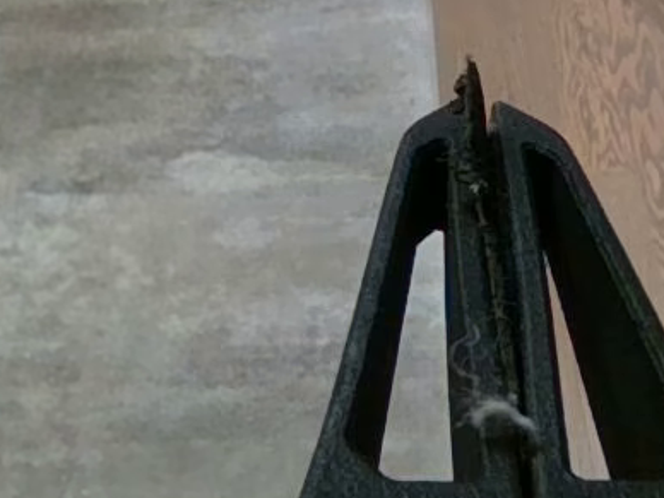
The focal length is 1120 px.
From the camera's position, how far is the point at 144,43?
66.22 inches

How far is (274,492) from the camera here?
119.7 centimetres

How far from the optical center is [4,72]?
1.654 meters

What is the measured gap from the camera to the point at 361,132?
154.8 centimetres

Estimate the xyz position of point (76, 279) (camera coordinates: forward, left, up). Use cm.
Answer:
(140.9, 31.8, -3.6)

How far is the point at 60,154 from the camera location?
1.545 m

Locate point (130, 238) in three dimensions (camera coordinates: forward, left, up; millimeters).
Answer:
(1445, 257, 16)

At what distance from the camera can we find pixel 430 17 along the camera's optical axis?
169.6cm

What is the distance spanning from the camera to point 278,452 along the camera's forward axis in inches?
49.13

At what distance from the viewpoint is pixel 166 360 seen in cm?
133.1

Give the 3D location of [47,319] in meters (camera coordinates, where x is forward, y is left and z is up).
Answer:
(1.373, 0.345, -0.082)

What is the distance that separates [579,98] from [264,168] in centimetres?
46.6

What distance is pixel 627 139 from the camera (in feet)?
5.009
